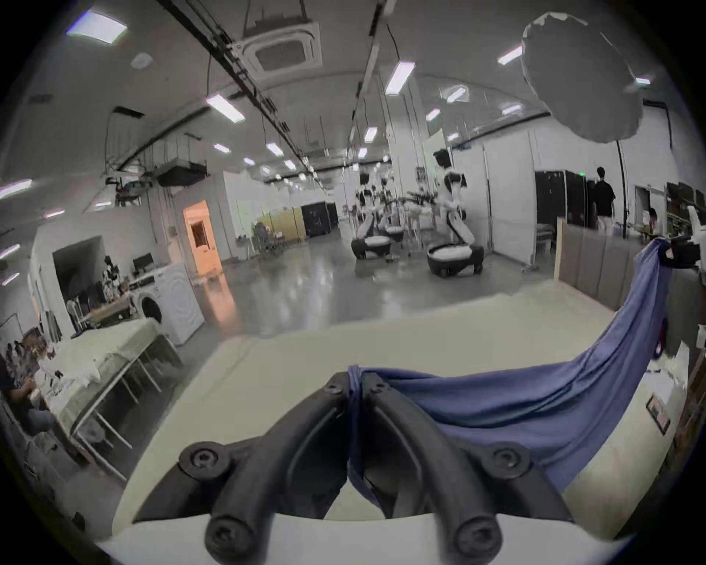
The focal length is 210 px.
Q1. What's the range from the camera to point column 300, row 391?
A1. Around 60 cm.

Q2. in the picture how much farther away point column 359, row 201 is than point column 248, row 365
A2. Around 300 cm.

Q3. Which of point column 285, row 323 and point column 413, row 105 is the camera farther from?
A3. Point column 413, row 105.

